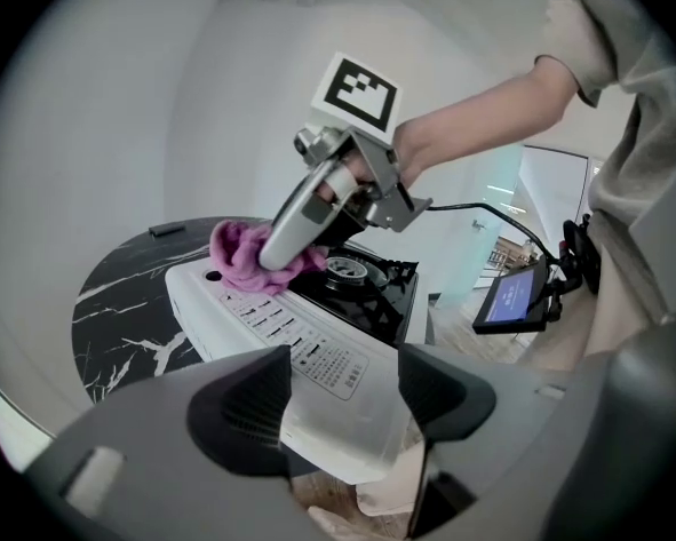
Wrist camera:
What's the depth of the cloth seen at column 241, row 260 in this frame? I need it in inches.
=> It's 5.2 inches away.
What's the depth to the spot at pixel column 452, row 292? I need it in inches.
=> 77.8 inches from the camera.
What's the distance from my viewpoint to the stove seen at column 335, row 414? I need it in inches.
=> Roughly 3.3 inches.
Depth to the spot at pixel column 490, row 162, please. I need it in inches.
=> Roughly 50.1 inches from the viewpoint.
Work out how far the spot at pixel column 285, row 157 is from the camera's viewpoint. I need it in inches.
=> The camera is 32.1 inches from the spot at pixel column 285, row 157.
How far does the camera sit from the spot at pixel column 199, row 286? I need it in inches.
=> The depth is 5.6 inches.
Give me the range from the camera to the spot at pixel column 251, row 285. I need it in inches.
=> Estimated at 5.8 inches.
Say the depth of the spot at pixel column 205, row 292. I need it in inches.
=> Depth: 5.5 inches.
